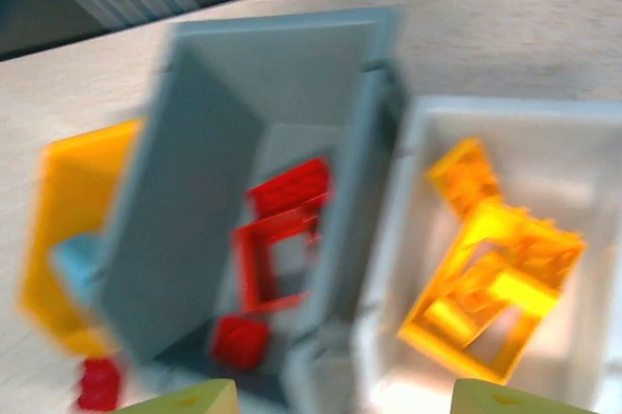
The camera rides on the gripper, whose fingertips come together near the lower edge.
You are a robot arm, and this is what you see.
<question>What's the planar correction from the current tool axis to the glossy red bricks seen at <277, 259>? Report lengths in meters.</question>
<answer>Left by 0.050 meters and down by 0.082 meters</answer>
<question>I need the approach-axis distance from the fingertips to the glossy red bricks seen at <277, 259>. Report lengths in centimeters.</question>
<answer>22.2 centimeters</answer>
